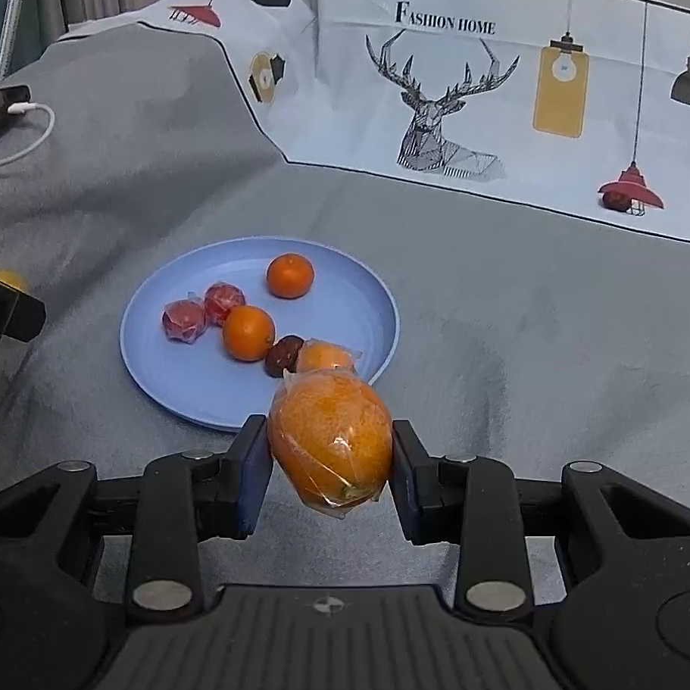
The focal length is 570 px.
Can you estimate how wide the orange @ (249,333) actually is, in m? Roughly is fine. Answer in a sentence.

The orange @ (249,333) is roughly 0.04m across.

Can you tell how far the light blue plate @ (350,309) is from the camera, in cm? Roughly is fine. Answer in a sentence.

The distance from the camera to the light blue plate @ (350,309) is 44cm.

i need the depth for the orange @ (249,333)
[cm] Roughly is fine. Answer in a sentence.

The orange @ (249,333) is at a depth of 38cm.

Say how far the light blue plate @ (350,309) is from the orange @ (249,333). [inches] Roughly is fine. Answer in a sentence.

The orange @ (249,333) lies at a distance from the light blue plate @ (350,309) of about 4in.

